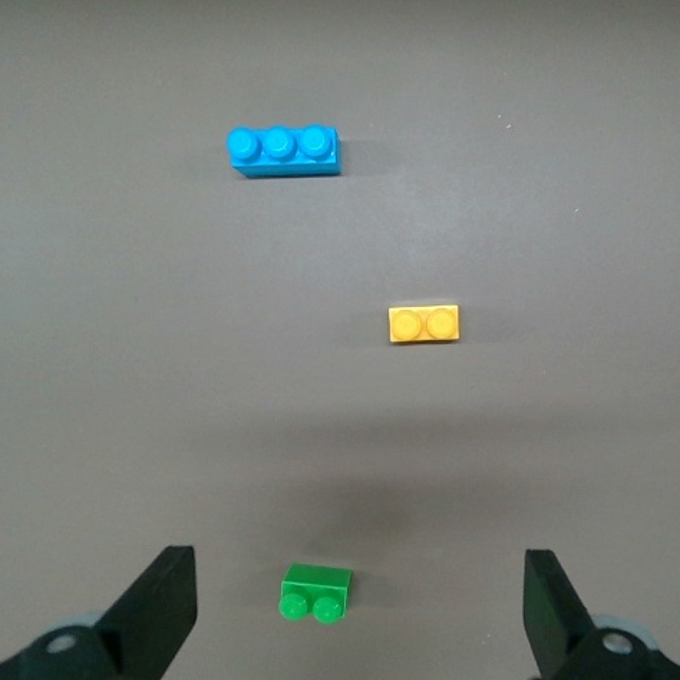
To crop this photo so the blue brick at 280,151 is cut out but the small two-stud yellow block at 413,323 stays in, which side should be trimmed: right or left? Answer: left
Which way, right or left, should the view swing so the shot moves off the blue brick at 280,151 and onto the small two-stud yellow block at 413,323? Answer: right
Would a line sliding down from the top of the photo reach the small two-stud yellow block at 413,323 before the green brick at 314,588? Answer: yes
